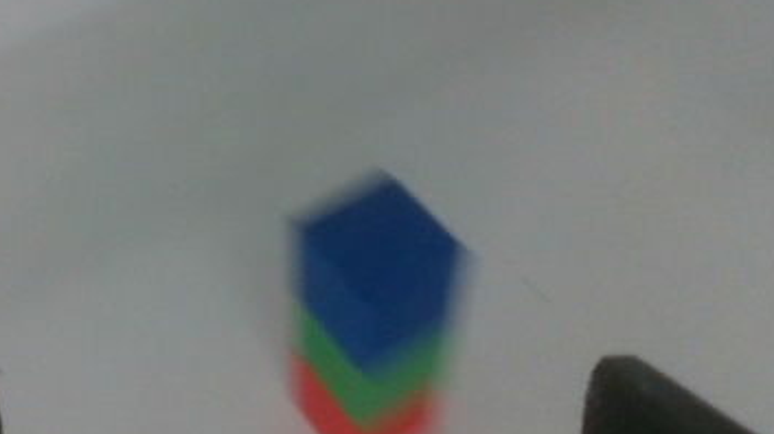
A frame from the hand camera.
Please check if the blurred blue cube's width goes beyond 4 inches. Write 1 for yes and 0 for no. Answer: 0
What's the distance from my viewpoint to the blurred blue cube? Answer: Looks like 15.5 inches.
